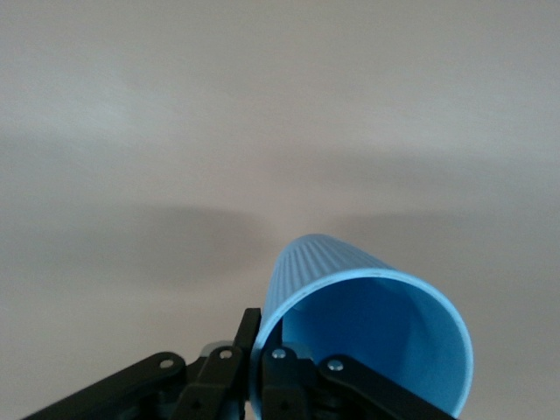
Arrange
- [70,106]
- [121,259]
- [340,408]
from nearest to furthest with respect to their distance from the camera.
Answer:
[340,408], [70,106], [121,259]

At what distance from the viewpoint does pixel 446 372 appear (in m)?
0.14

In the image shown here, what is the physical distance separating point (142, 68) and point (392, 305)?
10.46 inches

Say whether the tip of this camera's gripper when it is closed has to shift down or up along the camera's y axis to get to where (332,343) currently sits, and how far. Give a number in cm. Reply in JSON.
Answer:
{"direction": "down", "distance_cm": 2.1}

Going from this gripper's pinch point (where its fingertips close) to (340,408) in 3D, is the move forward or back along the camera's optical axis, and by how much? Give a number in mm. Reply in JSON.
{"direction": "back", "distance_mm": 57}

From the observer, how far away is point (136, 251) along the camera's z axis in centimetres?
31.3

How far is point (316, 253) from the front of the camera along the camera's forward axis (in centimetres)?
18.5

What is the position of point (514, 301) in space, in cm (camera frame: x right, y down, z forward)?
(24.4, 9.2, 35.3)

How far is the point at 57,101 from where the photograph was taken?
0.925ft

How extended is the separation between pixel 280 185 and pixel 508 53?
237 mm

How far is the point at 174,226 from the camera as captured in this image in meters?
0.31

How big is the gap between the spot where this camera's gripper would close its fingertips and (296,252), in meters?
0.07

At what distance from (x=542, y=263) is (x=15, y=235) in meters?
0.51

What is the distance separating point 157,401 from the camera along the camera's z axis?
105mm

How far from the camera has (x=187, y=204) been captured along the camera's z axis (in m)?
0.31

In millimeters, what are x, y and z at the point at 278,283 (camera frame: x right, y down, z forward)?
(-2, 33, 160)

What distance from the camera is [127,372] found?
0.11 meters

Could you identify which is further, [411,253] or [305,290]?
[411,253]

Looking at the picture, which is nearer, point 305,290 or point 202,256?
point 305,290

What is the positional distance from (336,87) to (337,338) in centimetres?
20.6

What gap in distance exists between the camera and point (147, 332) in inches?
13.00

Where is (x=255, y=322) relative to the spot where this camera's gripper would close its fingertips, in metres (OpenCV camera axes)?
(-0.002, -0.015, -0.018)

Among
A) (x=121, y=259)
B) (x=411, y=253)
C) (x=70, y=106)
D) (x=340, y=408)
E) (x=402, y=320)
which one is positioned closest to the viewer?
(x=340, y=408)

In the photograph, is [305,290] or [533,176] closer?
[305,290]

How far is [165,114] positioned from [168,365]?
23.5 centimetres

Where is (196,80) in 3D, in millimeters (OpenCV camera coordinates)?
(-73, -113, 287)

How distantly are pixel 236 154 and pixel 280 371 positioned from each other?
0.734ft
